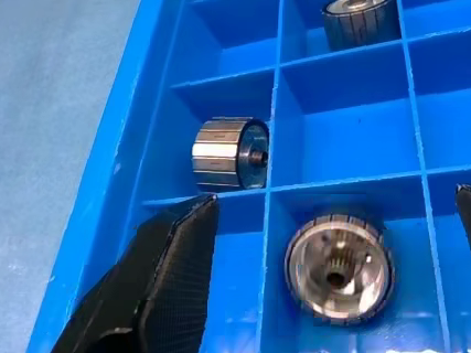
1. What's the distance from my viewpoint to the shiny metal roller at 338,265 (cm)? Just the number.
14.4
2. The shiny metal roller at 338,265 width (cm)? Just the number.
3.6
